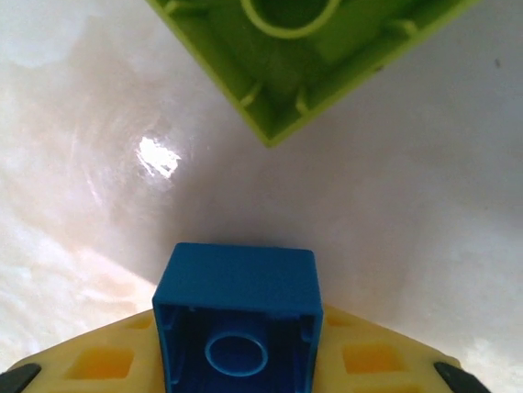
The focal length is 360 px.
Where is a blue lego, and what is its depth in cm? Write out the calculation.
Position in the image: (239, 308)
Opposite edges: (157, 324), (320, 324)
Span in pixels = 320 - 157 = 163 px
Real span ≈ 3.1 cm
Distance from the camera = focal length * real span / span in pixels = 360 * 3.1 / 163 = 6.8 cm
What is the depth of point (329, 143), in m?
0.074
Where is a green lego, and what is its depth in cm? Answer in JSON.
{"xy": [287, 37], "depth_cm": 4.8}
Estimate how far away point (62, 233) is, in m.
0.100
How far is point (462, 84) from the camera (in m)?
0.065
